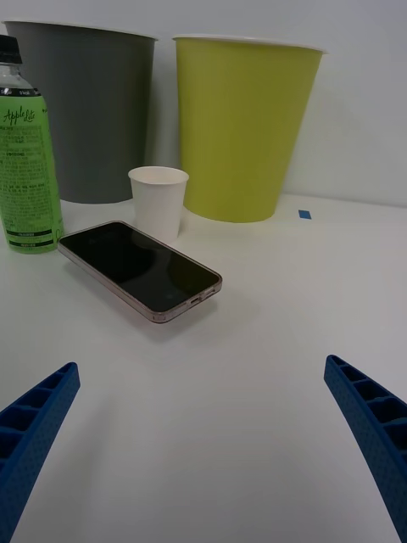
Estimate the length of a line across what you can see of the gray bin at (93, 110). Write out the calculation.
Actual span ≈ 23.1 cm
Opposite edges: (66, 200), (80, 27)
Span in the image = √((80 − 66)² + (200 − 27)²) = 174 px
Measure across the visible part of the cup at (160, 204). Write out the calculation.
Actual span ≈ 6.0 cm
Opposite edges: (132, 199), (181, 208)
Span in the image = √((181 − 132)² + (208 − 199)²) = 50 px
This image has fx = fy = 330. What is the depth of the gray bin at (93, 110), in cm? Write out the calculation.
Distance = focal length × actual span / span in the image = 330 × 23.1 / 174 = 43.8 cm
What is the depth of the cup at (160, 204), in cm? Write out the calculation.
Distance = focal length × actual span / span in the image = 330 × 6.0 / 50 = 39.6 cm
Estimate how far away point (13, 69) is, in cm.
29.9
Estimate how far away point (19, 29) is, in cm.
39.0
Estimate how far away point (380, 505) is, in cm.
18.3
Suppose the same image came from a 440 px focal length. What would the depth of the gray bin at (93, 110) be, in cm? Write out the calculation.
Distance = focal length × actual span / span in the image = 440 × 23.1 / 174 = 58.4 cm
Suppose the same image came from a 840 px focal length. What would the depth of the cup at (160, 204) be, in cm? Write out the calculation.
Distance = focal length × actual span / span in the image = 840 × 6.0 / 50 = 100.8 cm
